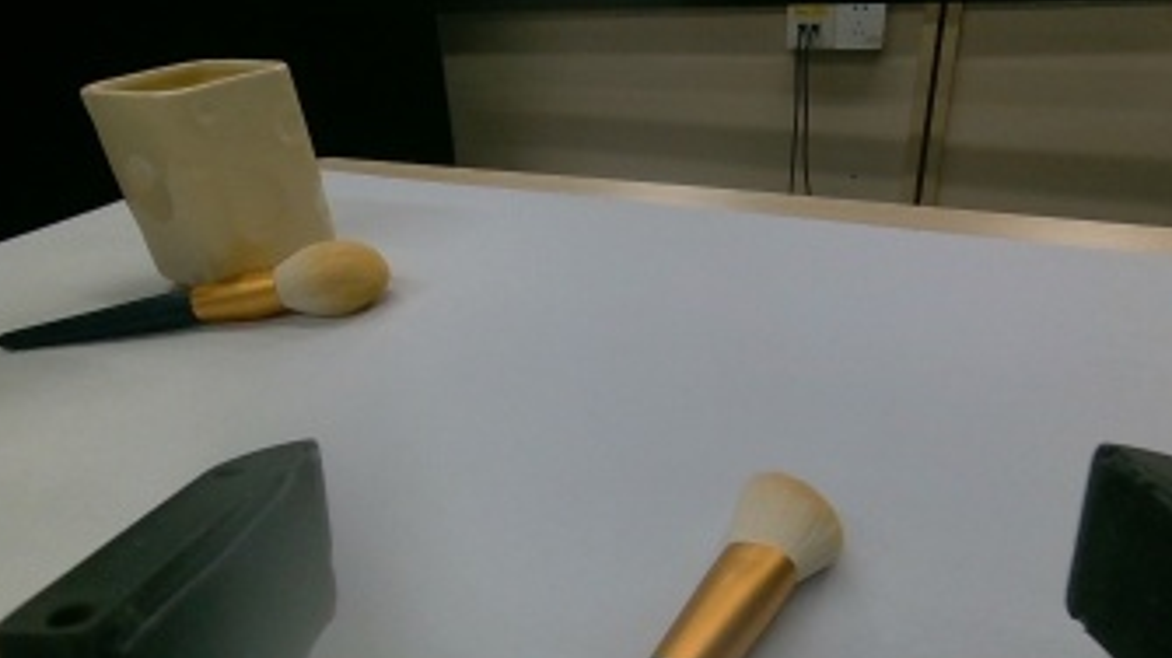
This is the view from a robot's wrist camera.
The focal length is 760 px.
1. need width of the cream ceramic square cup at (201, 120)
9.6 centimeters
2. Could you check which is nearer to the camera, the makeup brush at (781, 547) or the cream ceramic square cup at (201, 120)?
the makeup brush
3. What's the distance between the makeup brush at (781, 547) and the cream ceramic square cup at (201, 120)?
34.4 centimeters
